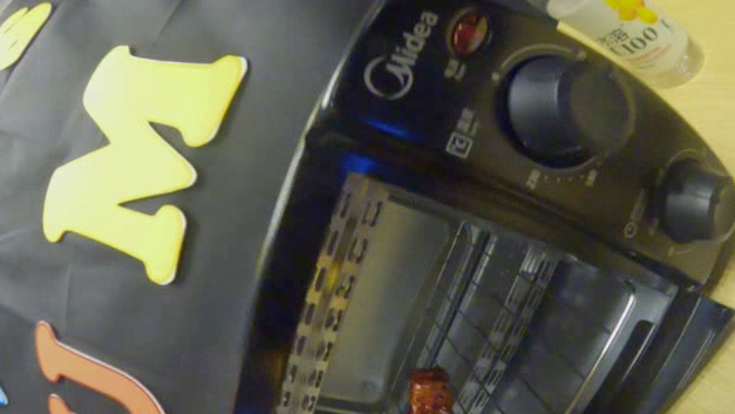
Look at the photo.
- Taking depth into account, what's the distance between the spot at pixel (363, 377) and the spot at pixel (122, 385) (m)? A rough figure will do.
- 0.43 metres
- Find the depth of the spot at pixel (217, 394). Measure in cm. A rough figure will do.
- 47 centimetres
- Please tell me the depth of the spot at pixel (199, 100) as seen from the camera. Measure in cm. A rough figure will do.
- 47 centimetres
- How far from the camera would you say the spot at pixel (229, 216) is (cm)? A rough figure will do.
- 47 centimetres
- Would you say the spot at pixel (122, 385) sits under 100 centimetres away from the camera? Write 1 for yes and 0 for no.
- 1
